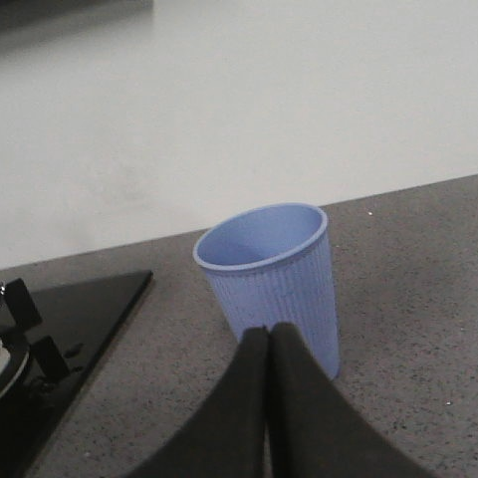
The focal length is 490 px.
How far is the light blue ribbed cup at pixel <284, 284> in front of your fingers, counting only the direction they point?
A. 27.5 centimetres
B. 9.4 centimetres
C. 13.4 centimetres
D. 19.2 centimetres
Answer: C. 13.4 centimetres
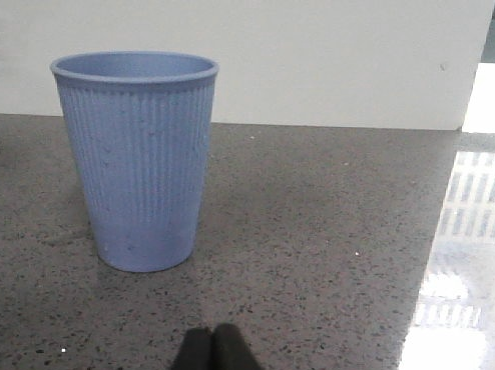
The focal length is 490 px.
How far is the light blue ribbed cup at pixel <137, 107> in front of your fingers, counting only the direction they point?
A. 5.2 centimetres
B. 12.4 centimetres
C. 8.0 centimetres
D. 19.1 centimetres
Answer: B. 12.4 centimetres
